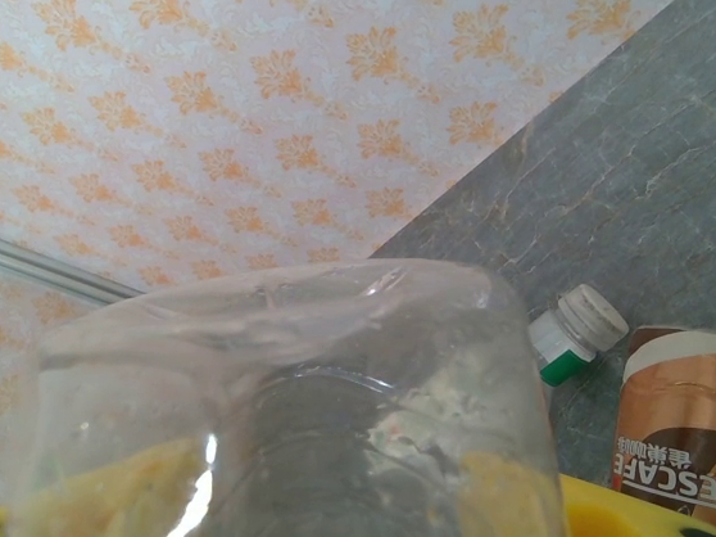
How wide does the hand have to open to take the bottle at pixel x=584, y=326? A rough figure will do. About 5 cm.
